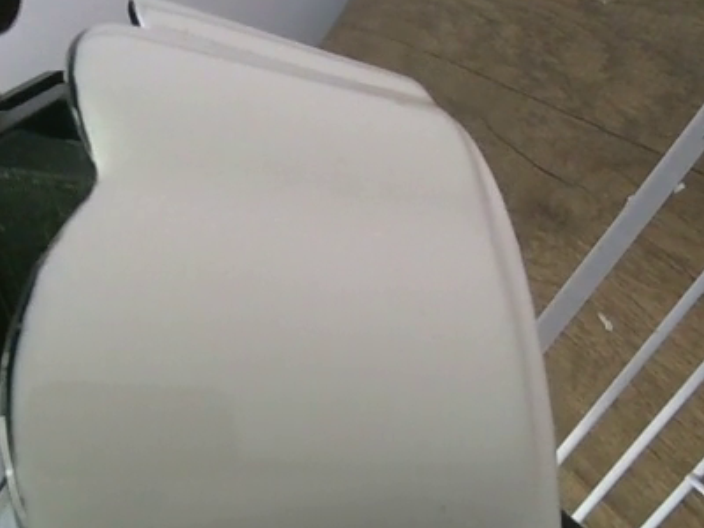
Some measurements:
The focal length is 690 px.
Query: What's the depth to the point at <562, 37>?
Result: Approx. 40.2 centimeters.
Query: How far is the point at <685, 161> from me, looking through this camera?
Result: Approx. 18.6 centimeters.
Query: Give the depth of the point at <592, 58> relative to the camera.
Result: Approx. 37.8 centimeters.
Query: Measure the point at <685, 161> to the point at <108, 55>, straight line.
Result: Approx. 16.1 centimeters.
